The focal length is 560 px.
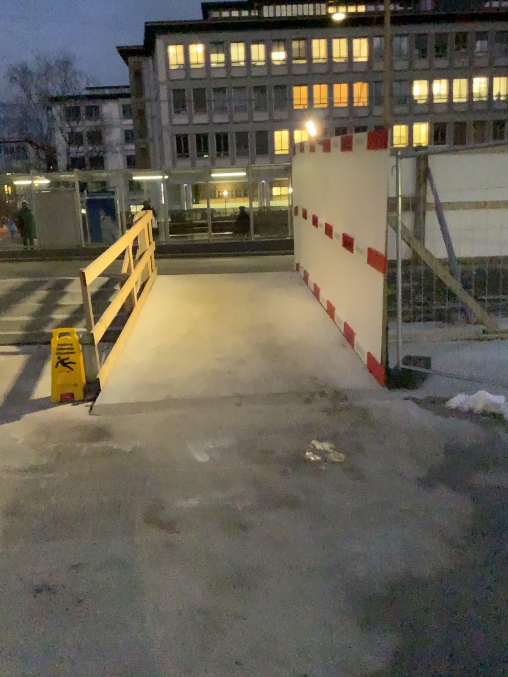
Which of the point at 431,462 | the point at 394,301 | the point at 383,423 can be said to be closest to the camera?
the point at 431,462

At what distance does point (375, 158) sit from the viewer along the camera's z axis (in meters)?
4.61

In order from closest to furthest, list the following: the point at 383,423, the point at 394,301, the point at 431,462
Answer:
the point at 431,462
the point at 383,423
the point at 394,301

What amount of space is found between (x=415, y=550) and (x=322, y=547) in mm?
409

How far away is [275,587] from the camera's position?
2.28 metres

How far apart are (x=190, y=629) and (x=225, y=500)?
962 millimetres

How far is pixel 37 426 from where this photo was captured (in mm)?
4199

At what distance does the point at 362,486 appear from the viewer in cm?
309

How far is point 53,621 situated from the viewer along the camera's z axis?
2139 millimetres

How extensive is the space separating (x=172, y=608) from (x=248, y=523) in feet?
2.18

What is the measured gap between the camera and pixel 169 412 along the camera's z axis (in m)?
4.34

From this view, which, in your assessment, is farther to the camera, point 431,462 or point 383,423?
point 383,423

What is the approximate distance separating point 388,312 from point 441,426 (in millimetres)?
1275

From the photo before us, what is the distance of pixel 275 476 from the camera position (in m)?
3.26

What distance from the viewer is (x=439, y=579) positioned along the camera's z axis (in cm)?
229

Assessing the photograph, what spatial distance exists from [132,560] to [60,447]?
151 centimetres

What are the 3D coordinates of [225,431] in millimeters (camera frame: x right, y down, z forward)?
(-197, 706, 3949)

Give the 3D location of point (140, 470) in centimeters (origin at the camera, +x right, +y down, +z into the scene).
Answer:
(-68, 84, 338)

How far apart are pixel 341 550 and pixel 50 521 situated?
1465 millimetres

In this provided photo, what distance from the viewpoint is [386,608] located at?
2.13 m

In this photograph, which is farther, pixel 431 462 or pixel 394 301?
pixel 394 301

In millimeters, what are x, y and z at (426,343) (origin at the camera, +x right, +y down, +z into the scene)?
(1524, 112, 4930)
